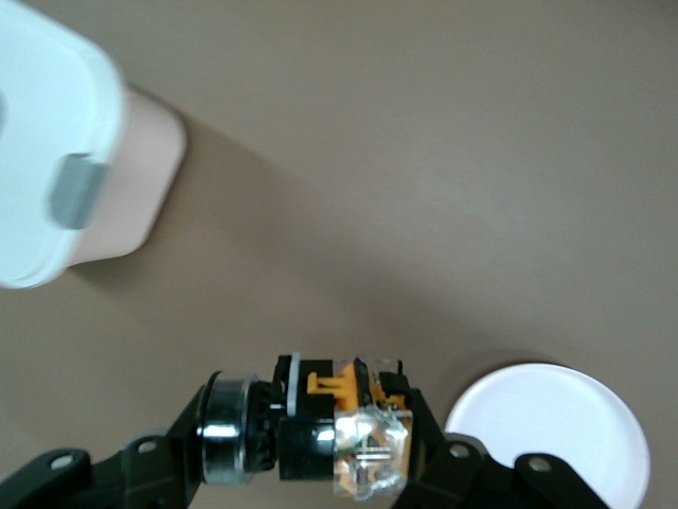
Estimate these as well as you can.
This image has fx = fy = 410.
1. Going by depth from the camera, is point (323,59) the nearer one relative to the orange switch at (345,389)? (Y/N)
N.
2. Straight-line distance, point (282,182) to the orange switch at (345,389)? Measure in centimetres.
37.4 centimetres.
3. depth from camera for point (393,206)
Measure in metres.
0.449 metres.
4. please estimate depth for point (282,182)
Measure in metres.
0.478 metres.
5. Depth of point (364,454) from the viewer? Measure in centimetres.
12.5 centimetres.
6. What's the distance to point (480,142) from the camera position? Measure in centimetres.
42.6 centimetres.
